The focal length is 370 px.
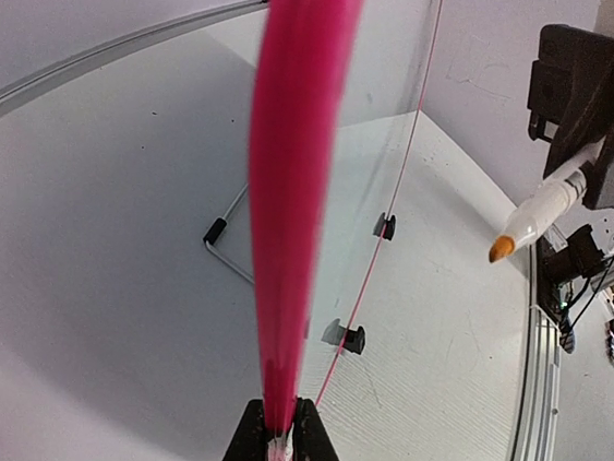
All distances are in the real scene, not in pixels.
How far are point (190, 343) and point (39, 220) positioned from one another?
163 millimetres

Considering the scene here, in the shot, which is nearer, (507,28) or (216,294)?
(216,294)

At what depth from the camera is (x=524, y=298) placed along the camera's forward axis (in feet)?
1.847

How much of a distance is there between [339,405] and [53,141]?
0.364 meters

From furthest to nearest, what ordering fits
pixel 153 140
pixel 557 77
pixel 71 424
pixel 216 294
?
pixel 153 140 → pixel 216 294 → pixel 71 424 → pixel 557 77

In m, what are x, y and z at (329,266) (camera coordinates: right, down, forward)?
(0.024, 0.036, 0.381)

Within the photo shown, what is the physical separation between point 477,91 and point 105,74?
660mm

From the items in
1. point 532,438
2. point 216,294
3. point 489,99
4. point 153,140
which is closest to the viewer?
point 216,294

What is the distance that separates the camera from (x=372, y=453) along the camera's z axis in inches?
11.65

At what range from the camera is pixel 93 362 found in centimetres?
22.7

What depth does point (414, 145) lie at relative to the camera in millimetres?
610

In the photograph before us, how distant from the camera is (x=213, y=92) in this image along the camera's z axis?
431 millimetres

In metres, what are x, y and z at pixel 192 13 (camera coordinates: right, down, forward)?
(-0.185, -0.358, 0.521)

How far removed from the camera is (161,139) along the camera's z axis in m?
0.357

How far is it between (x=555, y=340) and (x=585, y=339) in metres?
0.167

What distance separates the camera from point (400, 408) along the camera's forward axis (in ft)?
1.102

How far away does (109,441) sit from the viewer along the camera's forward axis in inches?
8.05

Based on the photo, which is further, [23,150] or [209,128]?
[209,128]

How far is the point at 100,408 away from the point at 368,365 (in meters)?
0.241

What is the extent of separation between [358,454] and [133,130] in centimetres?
38.3

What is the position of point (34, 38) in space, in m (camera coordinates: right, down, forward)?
(-0.294, -0.209, 0.289)

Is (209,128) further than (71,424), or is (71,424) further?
(209,128)

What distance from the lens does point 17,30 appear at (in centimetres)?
26.1
